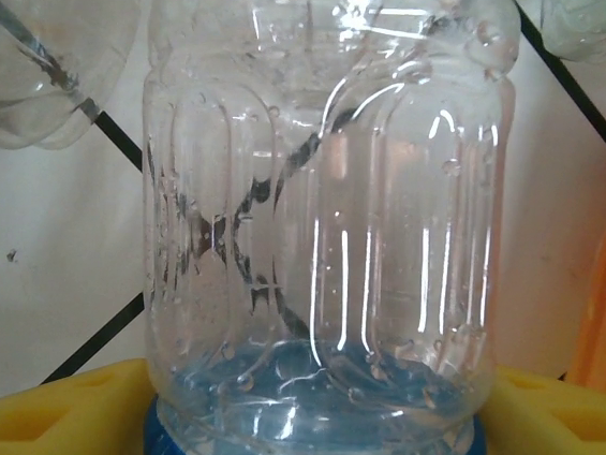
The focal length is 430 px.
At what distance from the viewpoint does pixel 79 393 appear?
0.243ft

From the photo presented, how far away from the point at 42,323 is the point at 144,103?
6.3 centimetres

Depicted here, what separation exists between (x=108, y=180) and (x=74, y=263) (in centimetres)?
2.3

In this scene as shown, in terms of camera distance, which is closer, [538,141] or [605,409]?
[605,409]

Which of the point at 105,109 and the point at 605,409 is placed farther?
the point at 105,109

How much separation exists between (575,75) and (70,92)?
0.132 m

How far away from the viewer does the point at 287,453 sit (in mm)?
65

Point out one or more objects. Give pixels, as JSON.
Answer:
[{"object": "clear bottle", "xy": [327, 213]}]

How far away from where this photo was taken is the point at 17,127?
10.4 cm

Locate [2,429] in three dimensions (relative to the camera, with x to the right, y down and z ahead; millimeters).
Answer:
(-48, 33, 68)

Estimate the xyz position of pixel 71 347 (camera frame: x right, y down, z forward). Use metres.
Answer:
(-0.062, 0.032, 0.112)

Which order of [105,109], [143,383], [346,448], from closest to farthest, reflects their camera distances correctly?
1. [346,448]
2. [143,383]
3. [105,109]

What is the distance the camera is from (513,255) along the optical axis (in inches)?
4.63

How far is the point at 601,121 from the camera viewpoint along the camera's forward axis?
0.378 feet

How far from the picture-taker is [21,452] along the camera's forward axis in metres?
0.058

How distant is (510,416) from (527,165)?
0.070 metres

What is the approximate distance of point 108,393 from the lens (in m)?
0.074

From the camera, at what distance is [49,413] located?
0.233ft
